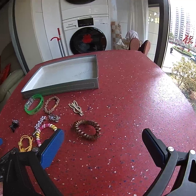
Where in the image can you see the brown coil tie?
[88, 129]

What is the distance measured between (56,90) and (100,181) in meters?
0.26

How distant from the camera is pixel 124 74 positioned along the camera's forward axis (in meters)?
0.31

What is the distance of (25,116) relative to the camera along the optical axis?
0.716ft

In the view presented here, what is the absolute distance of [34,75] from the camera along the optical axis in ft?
1.12

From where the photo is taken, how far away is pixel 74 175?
0.375 feet

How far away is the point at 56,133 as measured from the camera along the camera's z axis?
0.09m

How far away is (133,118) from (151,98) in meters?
0.09

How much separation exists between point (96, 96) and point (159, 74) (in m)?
0.27

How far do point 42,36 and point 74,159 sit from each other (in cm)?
132.0

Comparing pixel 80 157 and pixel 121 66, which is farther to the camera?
pixel 121 66

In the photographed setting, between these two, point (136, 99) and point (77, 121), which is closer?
point (77, 121)

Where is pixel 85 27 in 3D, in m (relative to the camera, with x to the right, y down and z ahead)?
(-0.169, -0.891, 0.921)

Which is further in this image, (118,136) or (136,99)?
(136,99)

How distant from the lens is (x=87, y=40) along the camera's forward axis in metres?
1.05

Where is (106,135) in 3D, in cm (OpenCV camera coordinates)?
(1.6, 7.2, 16.7)

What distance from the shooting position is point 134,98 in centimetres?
22.7

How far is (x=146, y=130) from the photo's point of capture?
3.53 inches
